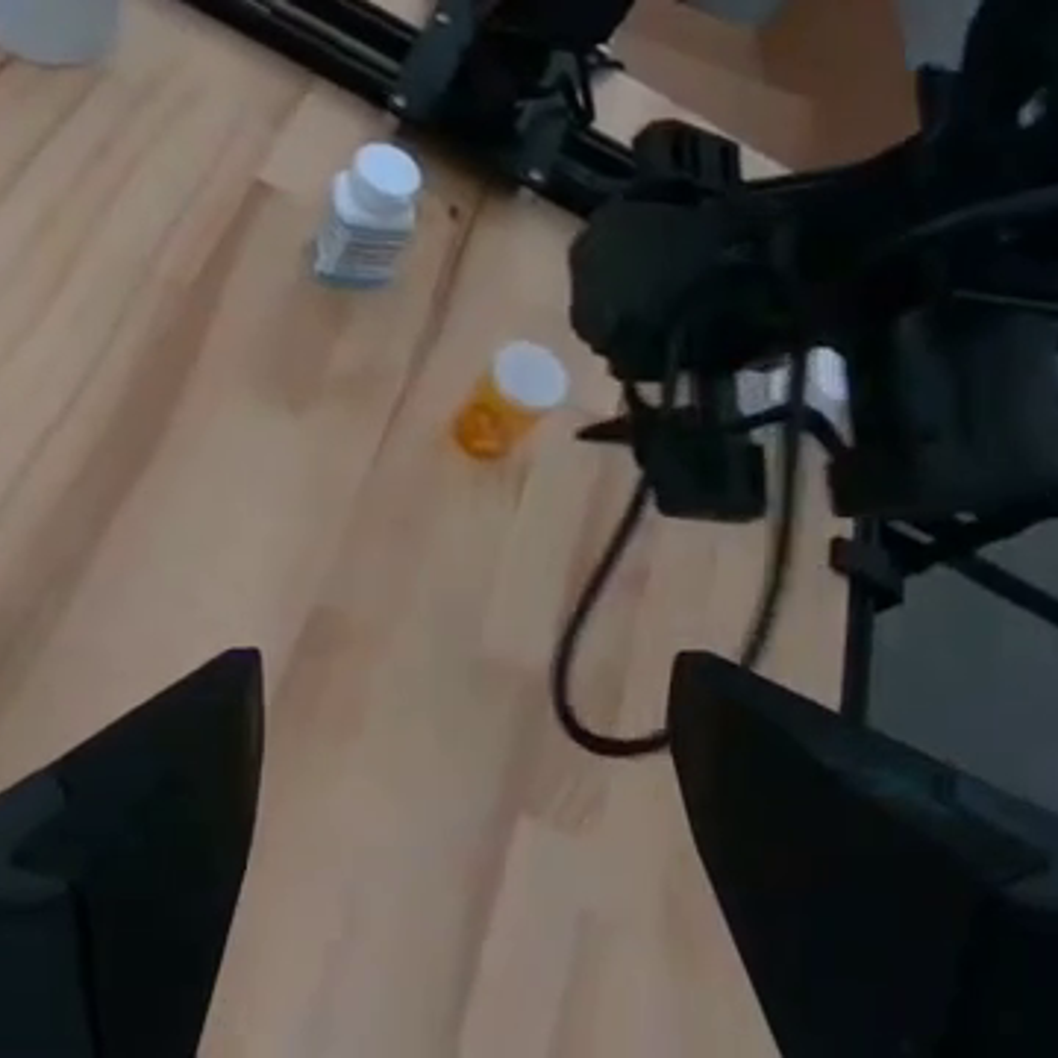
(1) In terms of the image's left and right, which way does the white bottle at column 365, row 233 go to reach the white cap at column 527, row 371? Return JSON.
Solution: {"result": "right"}
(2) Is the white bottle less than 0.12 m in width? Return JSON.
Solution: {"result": true}
